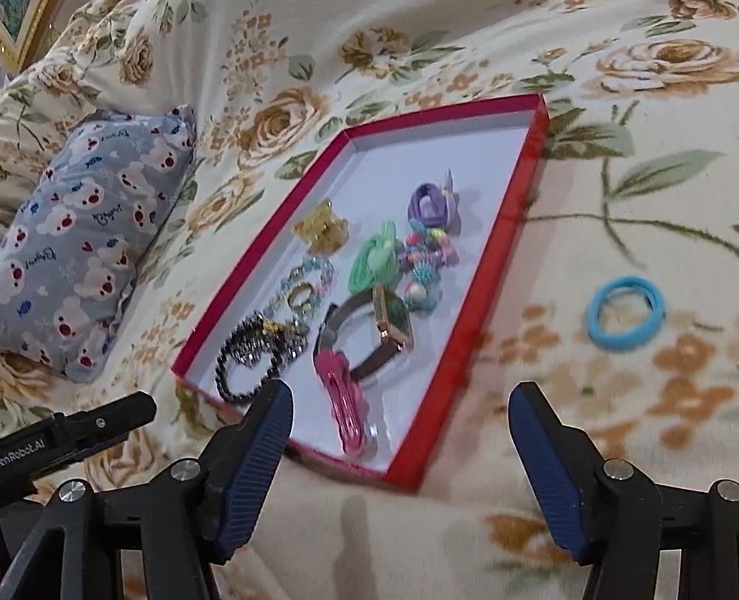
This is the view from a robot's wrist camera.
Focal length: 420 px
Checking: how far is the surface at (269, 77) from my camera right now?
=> Estimated at 0.587 metres.
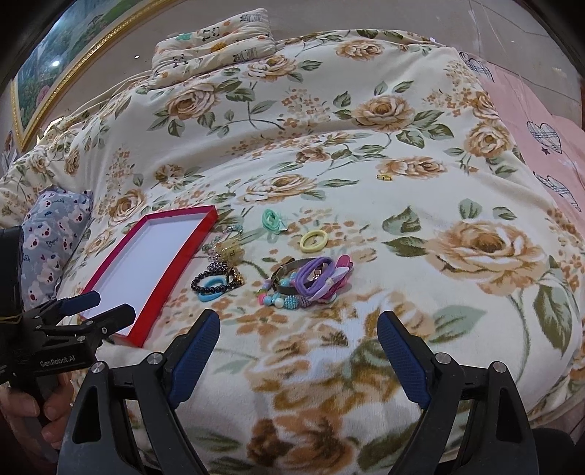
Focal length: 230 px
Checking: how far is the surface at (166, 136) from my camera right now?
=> Estimated at 0.548 metres.
